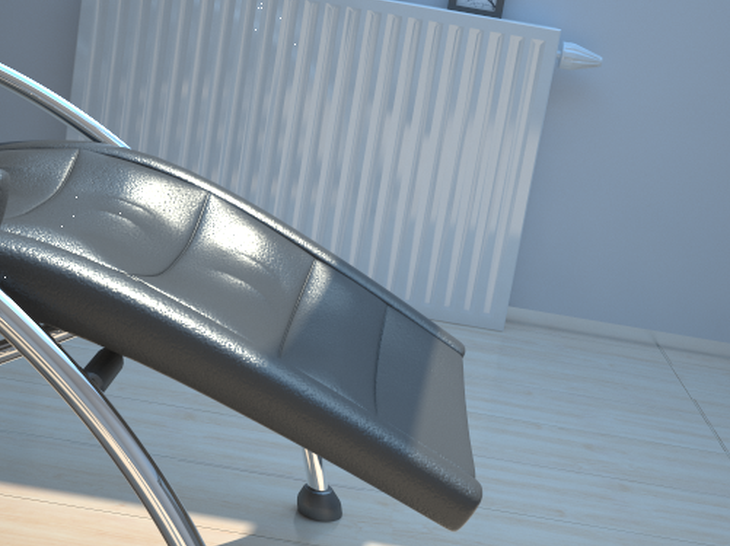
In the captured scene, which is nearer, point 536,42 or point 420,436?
point 420,436

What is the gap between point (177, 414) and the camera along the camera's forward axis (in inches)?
96.2

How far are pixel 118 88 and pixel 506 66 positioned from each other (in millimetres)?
984

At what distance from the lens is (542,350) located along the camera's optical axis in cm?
329

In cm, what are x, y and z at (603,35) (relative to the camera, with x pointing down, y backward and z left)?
(-62, -334, -62)

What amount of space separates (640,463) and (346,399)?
53.2 inches

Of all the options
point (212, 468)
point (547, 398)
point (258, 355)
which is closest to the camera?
point (258, 355)

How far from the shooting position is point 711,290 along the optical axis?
3.48 meters

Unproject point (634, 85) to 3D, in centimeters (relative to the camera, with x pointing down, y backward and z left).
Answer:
(-49, -336, -71)

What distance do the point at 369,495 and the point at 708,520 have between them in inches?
25.1

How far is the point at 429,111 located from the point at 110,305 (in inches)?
81.5

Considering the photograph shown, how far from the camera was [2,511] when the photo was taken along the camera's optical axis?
1943 mm

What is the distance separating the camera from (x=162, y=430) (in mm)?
2355

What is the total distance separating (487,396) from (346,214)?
73 cm

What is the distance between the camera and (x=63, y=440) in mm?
2239

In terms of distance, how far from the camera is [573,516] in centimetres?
227

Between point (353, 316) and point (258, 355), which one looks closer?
point (258, 355)

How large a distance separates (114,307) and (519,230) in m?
2.14

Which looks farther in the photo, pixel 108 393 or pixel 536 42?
pixel 536 42

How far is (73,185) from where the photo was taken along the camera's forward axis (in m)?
1.75

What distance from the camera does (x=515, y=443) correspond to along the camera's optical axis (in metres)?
2.58

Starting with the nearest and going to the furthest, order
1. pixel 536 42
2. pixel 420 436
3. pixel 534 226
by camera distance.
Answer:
1. pixel 420 436
2. pixel 536 42
3. pixel 534 226

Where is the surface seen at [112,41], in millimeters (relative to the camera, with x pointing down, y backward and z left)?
(-585, -3273, 635)
